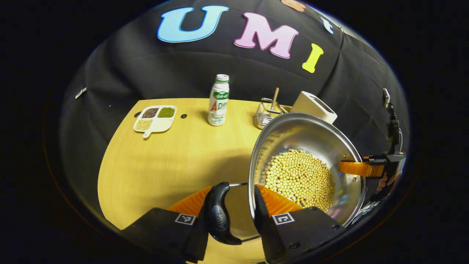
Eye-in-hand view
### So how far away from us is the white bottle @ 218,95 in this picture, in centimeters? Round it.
33 cm.

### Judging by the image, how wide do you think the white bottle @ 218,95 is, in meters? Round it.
0.06 m.

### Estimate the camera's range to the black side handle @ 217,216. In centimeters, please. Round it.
7 cm.

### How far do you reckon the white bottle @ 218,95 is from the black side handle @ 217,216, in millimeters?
332 mm.

